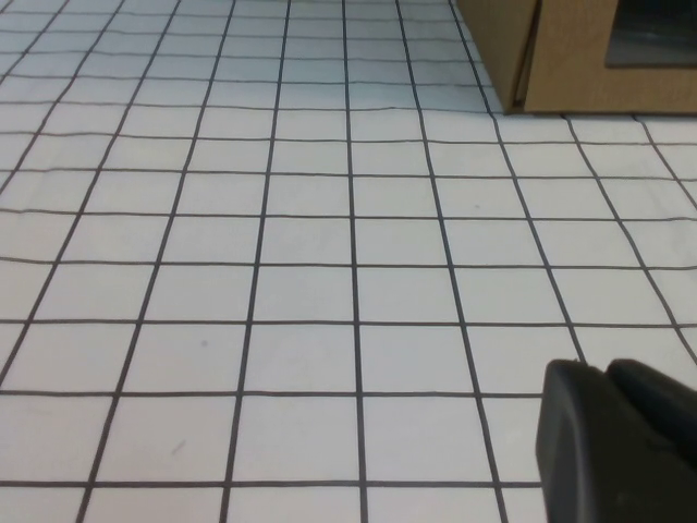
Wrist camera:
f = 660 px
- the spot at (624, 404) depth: 10 centimetres
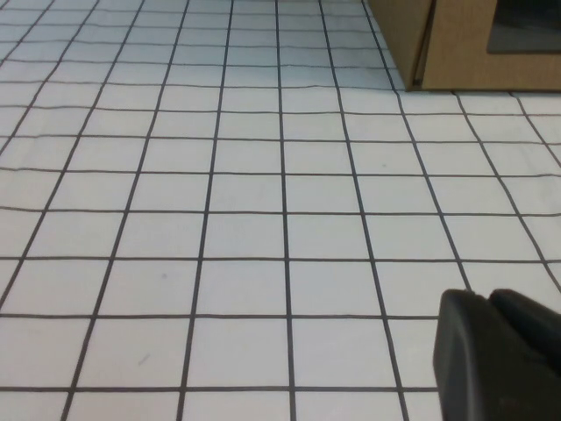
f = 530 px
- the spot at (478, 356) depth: 9 centimetres
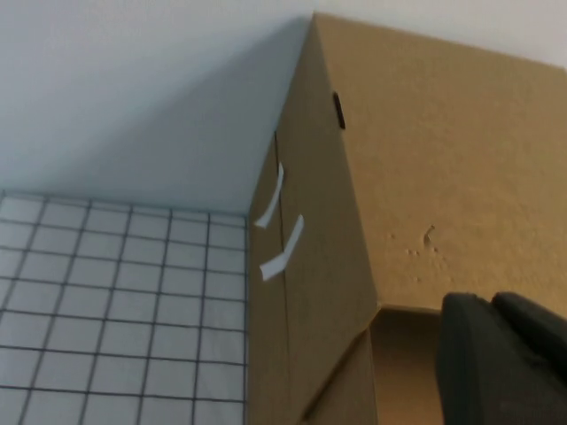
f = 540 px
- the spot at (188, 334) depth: 55 centimetres
